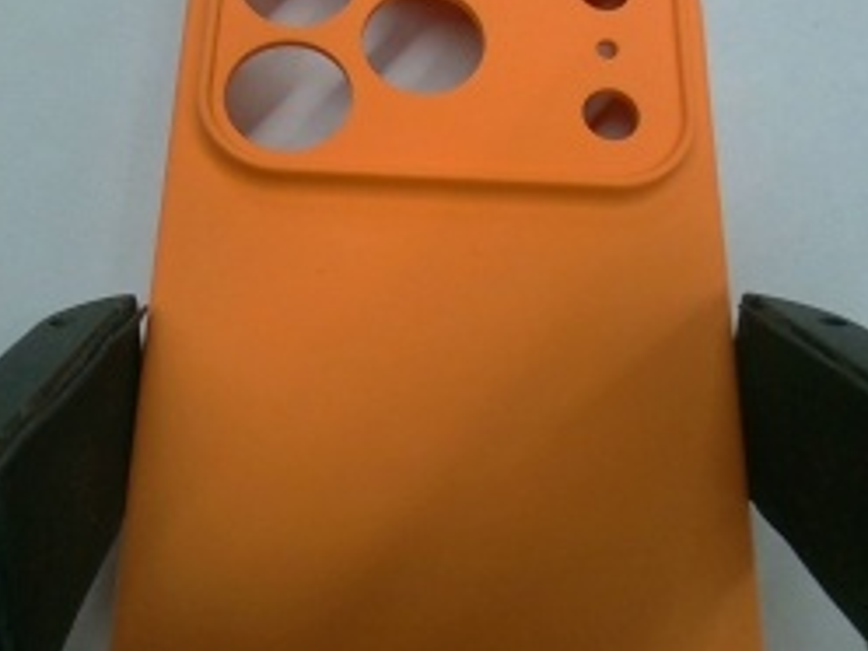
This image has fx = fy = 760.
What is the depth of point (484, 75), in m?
0.094
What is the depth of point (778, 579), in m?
0.098
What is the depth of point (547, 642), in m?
0.077
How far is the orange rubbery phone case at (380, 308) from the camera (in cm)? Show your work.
Real size ≈ 6.7 cm
Endpoints: (152, 308), (726, 308)
Size in the image = 726 - 152 = 574 px
Depth = focal length * real size / size in the image = 760 * 6.7 / 574 = 8.9 cm
